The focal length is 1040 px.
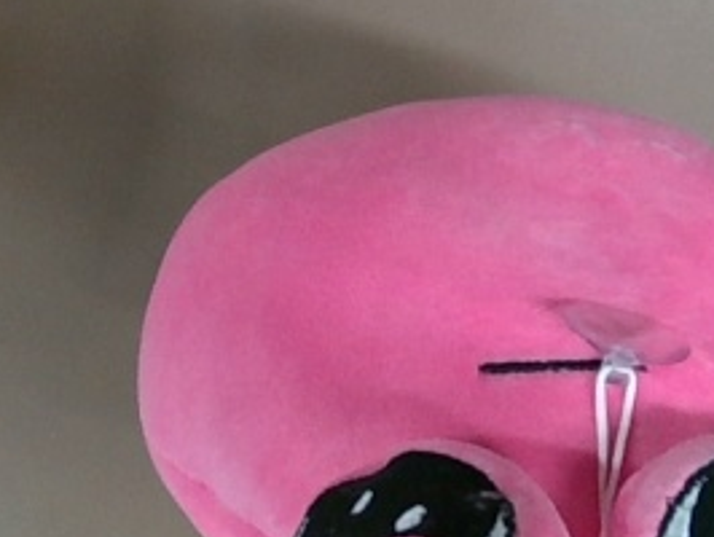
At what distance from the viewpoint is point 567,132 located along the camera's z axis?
0.25 m

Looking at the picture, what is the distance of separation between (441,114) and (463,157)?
0.02 metres

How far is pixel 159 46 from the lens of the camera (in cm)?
52.8

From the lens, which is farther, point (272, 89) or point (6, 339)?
point (6, 339)

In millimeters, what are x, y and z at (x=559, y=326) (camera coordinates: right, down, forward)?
(45, 13, 225)

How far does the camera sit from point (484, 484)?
18.8 centimetres

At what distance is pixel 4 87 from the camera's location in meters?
0.55

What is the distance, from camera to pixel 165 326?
0.25m

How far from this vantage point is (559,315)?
22.6cm

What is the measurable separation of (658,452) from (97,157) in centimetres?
40.5

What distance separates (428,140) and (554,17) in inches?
10.39

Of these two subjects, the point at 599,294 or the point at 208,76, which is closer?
the point at 599,294

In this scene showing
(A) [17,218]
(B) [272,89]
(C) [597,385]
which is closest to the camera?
(C) [597,385]

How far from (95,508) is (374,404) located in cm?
44.1

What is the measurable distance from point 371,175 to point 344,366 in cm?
4.6

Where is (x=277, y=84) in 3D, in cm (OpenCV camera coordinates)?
(-3.7, -9.0, 52.3)

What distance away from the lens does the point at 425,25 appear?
501 millimetres

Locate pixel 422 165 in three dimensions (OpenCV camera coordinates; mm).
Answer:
(16, -24, 245)

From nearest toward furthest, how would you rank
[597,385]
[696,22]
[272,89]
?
[597,385] < [696,22] < [272,89]

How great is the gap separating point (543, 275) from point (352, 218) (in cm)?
4.6

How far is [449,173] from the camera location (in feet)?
0.80

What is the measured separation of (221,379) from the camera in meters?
0.24
